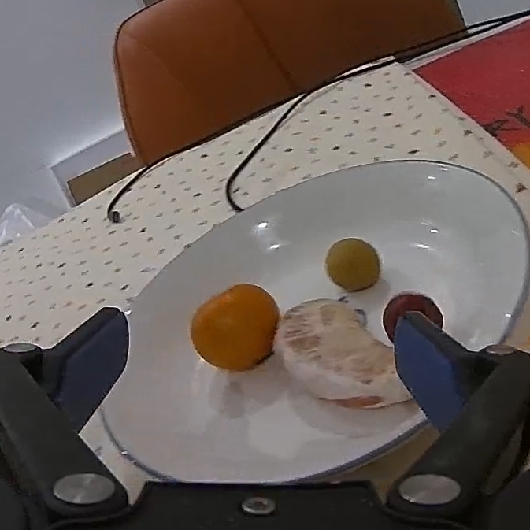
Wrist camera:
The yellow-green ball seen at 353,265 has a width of 1.1 inches.
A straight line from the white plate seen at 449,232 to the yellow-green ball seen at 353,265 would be 2.0 inches long.
